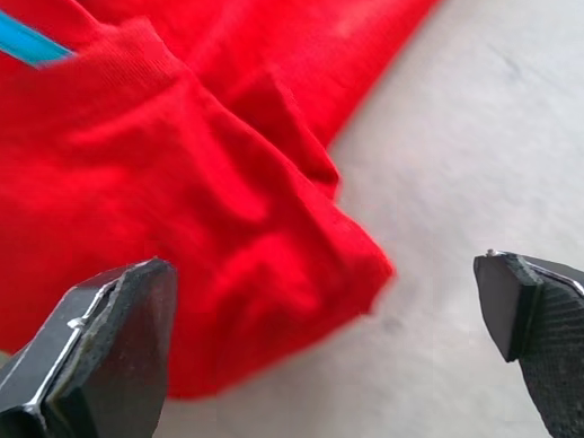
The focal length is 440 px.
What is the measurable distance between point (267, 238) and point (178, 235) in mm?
24

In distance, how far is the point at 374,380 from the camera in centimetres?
12.9

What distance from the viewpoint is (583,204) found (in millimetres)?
154

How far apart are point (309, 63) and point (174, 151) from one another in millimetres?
62

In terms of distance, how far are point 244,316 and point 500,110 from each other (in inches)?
5.00

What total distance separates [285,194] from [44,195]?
0.205 feet

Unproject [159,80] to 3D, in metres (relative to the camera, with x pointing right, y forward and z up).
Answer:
(-0.036, 0.119, 0.037)

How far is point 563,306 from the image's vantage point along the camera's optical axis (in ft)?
0.246

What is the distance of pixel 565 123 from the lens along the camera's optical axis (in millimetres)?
166

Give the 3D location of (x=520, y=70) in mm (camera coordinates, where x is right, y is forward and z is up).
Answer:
(91, 176, 59)

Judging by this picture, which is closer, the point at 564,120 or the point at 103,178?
the point at 103,178

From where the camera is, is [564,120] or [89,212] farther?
[564,120]

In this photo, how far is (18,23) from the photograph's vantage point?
0.381 ft

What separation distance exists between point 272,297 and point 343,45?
0.312 feet

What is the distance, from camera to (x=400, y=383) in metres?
0.129

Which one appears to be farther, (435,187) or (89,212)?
(435,187)

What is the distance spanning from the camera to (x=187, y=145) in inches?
4.61

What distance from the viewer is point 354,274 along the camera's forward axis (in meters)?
0.111

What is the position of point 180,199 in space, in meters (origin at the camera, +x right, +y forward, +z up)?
(-0.030, 0.117, 0.005)

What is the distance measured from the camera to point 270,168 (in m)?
0.122

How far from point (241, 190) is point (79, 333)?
0.065m
